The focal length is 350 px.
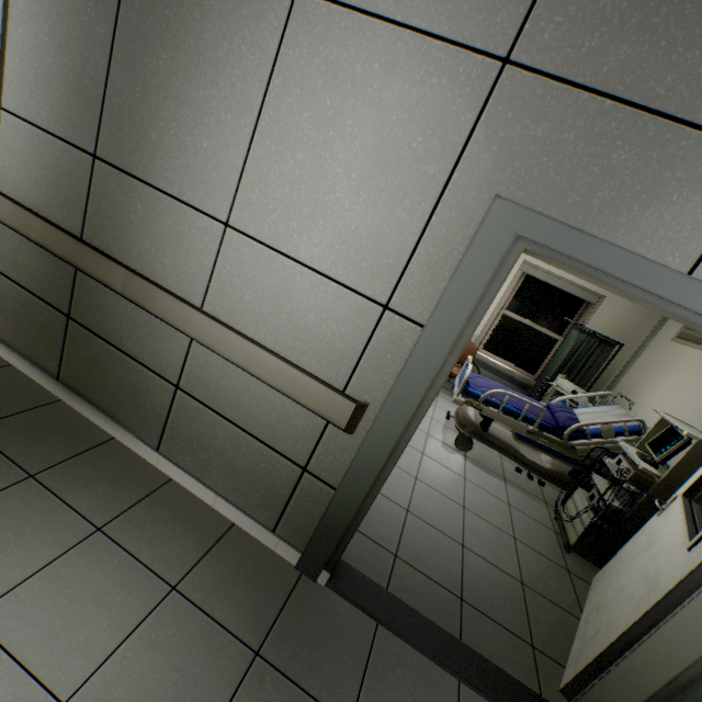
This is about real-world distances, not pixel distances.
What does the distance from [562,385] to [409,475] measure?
289 centimetres

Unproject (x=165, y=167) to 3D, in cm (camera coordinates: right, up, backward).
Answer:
(-96, 95, -182)

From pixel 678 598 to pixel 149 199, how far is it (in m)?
3.37

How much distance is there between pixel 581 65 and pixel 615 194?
1.50ft

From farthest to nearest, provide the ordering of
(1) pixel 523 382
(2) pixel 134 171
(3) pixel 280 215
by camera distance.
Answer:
(1) pixel 523 382
(2) pixel 134 171
(3) pixel 280 215

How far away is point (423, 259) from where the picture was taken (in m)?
1.51

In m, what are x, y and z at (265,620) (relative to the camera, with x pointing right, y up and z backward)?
(-0.42, -1.34, -1.75)

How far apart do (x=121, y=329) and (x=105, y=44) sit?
4.86ft

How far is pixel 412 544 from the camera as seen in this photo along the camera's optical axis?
103 inches

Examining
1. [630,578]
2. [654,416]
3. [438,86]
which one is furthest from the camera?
[654,416]

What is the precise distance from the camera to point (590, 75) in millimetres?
1213

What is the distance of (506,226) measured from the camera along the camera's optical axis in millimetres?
1357

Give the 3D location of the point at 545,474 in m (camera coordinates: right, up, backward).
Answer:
(2.23, -1.41, -4.01)

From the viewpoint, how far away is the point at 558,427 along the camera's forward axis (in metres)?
3.79

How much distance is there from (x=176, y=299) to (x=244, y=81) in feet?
3.60

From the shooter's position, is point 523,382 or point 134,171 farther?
point 523,382

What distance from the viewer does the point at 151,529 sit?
1.91 metres

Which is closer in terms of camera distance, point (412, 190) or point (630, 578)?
point (412, 190)

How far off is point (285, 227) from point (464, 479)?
3204 mm

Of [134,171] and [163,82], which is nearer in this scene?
[163,82]

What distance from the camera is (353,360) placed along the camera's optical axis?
1.71m

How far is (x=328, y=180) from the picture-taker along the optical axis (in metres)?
1.57

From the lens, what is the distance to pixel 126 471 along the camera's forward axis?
2.16 m
